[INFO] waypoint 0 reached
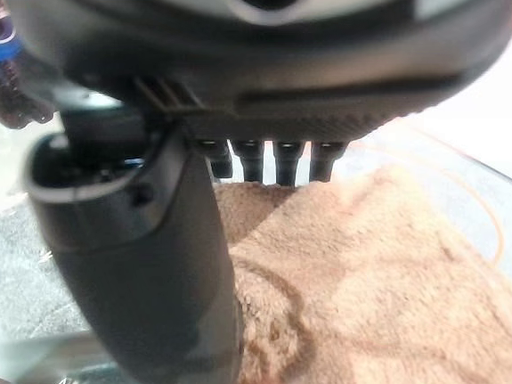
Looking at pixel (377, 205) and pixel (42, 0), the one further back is pixel (377, 205).
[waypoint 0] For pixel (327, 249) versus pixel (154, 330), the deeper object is pixel (327, 249).
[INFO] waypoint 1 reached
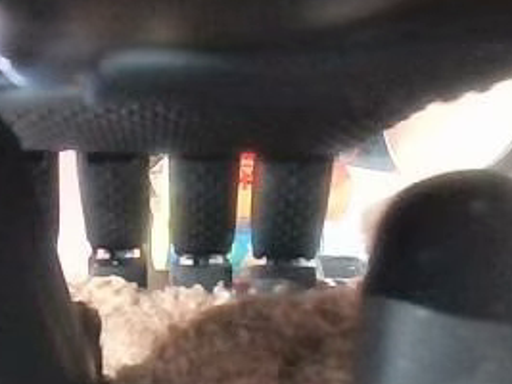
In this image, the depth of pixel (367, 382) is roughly 6.8 cm.
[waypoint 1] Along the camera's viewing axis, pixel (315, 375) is 7.8 cm out.
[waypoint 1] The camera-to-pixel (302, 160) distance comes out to 14.2 cm.
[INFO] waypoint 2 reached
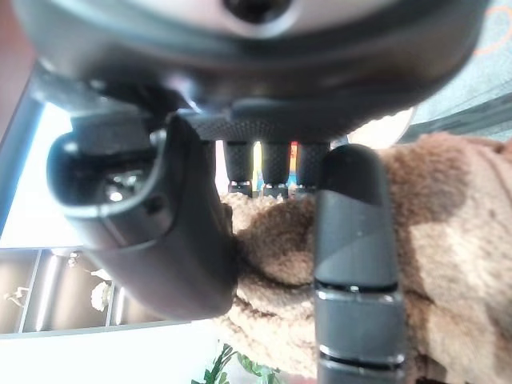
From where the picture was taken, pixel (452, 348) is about 7.1 cm away.
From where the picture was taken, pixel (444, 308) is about 7.5 cm away.
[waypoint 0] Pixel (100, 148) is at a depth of 5.3 cm.
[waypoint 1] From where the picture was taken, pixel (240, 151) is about 8.7 cm away.
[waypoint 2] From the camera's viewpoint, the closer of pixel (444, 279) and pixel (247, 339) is pixel (444, 279).
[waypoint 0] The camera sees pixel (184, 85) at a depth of 5.2 cm.
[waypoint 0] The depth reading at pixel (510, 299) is 12.8 cm.
